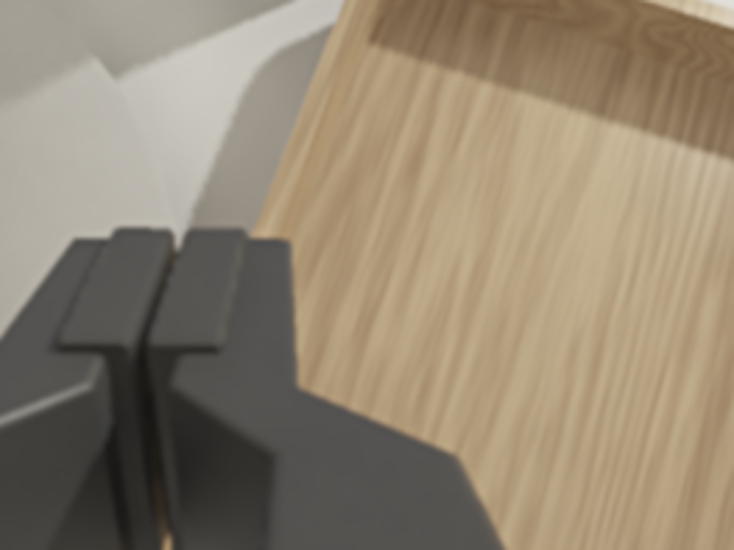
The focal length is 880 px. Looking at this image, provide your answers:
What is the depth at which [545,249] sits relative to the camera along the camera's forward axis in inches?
10.39

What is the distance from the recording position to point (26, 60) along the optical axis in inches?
10.29

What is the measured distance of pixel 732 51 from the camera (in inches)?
10.05

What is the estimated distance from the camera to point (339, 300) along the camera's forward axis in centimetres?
26.1

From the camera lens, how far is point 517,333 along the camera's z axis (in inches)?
10.22

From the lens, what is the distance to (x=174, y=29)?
279mm

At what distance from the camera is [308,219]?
0.265 m
